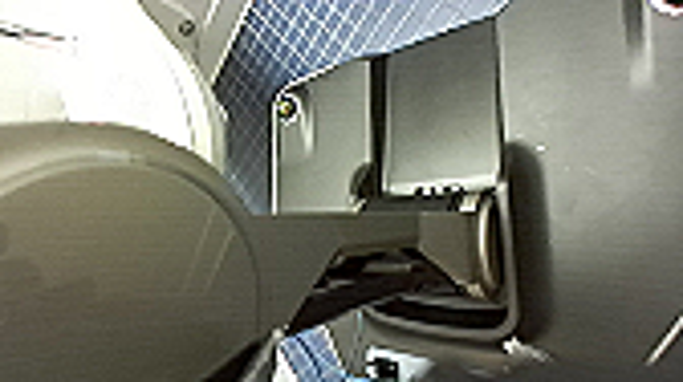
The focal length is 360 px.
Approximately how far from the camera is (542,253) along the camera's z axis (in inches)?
15.63

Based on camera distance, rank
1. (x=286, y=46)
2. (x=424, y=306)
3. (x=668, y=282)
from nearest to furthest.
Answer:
1. (x=668, y=282)
2. (x=424, y=306)
3. (x=286, y=46)

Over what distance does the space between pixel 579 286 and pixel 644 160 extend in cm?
14.2

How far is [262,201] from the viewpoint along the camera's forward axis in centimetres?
113.4

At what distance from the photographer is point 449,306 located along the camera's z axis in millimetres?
475

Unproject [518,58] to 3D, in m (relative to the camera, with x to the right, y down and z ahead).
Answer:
(0.225, -0.163, 0.426)

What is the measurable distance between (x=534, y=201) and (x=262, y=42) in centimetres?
94.7

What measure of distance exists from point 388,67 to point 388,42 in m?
0.278

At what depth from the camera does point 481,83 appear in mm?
489

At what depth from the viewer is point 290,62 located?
40.44 inches

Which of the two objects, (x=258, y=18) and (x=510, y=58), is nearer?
(x=510, y=58)

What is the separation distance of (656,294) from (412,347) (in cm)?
27.5

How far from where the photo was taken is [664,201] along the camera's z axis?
33.5 centimetres

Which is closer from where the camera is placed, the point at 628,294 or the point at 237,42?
the point at 628,294

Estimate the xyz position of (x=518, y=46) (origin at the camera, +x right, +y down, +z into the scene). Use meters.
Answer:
(0.224, -0.178, 0.425)

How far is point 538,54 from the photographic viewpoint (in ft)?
1.346

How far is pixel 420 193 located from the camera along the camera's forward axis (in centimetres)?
53.0

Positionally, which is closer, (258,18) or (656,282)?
(656,282)

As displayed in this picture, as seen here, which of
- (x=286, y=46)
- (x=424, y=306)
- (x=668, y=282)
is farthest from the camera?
(x=286, y=46)

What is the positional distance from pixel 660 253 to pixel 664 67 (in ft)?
0.590

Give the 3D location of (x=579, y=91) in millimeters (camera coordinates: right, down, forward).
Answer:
(268, -111, 382)

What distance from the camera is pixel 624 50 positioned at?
357 millimetres

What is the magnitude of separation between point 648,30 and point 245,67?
1.021 meters
